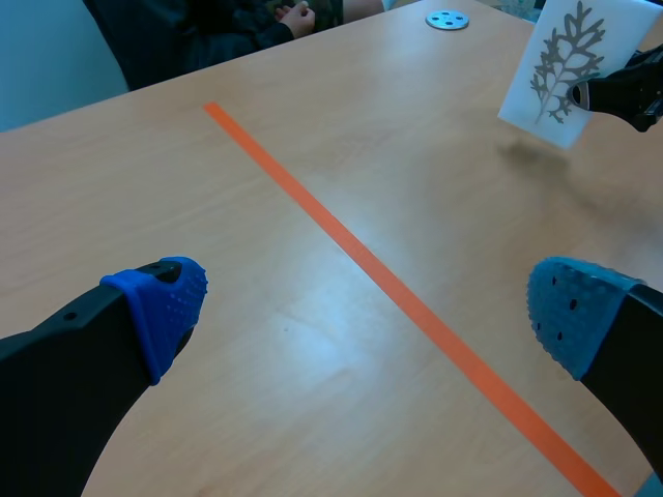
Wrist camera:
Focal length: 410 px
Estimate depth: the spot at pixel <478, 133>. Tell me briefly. In this image, the depth of the spot at pixel <478, 133> is roughly 499 mm.
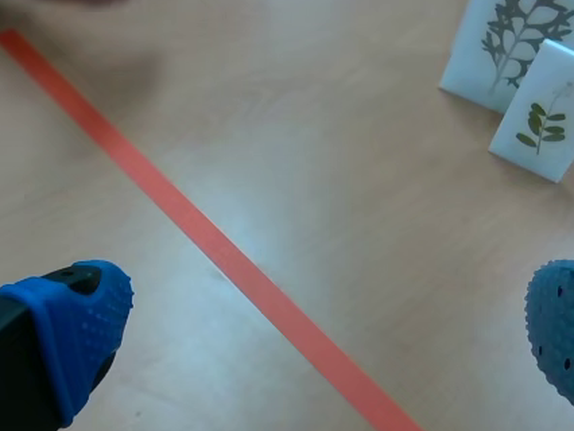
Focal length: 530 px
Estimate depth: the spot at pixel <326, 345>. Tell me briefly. In this image, the depth of the spot at pixel <326, 345> is roughly 302 mm.
